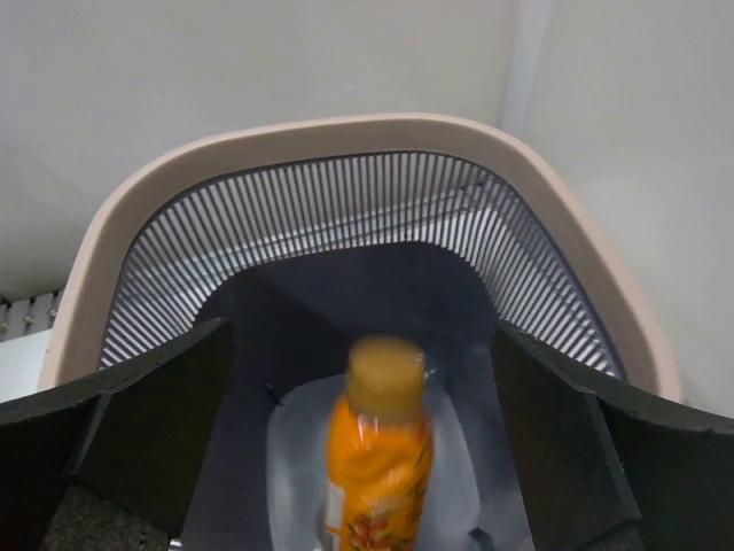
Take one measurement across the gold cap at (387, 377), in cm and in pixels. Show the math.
True size ≈ 4.7 cm
Opposite edges: (346, 375), (422, 380)
Apparent size = √((422 − 346)² + (380 − 375)²) = 76 px
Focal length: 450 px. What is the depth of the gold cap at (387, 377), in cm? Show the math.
Depth = focal length × true size ÷ apparent size = 450 × 4.7 ÷ 76 = 27.8 cm
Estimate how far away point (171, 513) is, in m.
0.11
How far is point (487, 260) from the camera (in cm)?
30.5
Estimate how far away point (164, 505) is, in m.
0.10
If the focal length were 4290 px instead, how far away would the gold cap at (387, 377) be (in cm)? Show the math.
Depth = focal length × true size ÷ apparent size = 4290 × 4.7 ÷ 76 = 265.3 cm
